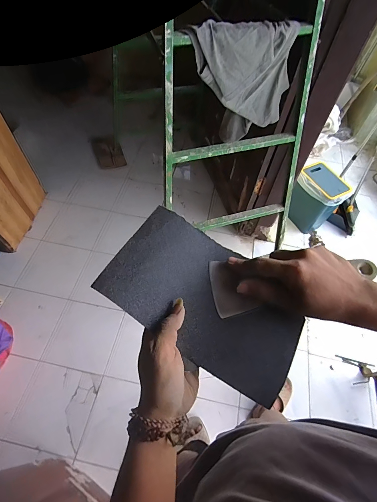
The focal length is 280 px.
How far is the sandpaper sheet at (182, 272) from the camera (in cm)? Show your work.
Opposite edges: (125, 242), (290, 368)
Real span: about 23.8 cm
Span in the image = sqrt((290 - 125)^2 + (368 - 242)^2) = 208 px
Depth = focal length * real span / span in the image = 280 * 23.8 / 208 = 32.0 cm
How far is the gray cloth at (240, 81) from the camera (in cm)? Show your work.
Opposite edges: (240, 22), (240, 139)
Real span: about 36.3 cm
Span in the image = 139 - 22 = 117 px
Depth = focal length * real span / span in the image = 280 * 36.3 / 117 = 86.9 cm
